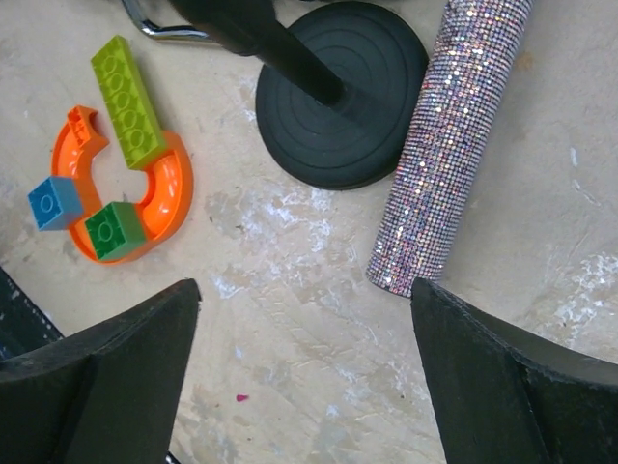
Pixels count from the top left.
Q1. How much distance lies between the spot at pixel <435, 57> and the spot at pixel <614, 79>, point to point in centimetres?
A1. 8.9 centimeters

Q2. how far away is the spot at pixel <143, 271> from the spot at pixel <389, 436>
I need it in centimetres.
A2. 21.6 centimeters

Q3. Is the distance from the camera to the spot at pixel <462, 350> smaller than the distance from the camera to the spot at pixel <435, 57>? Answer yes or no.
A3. yes

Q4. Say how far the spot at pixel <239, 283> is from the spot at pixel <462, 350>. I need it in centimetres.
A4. 20.7 centimeters

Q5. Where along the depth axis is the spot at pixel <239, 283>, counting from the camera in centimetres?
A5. 29.2 centimeters

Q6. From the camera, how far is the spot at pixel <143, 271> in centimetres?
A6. 32.8 centimeters

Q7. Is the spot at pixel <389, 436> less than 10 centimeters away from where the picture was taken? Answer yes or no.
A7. no

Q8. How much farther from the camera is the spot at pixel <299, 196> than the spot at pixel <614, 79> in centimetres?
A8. 6.8 centimeters

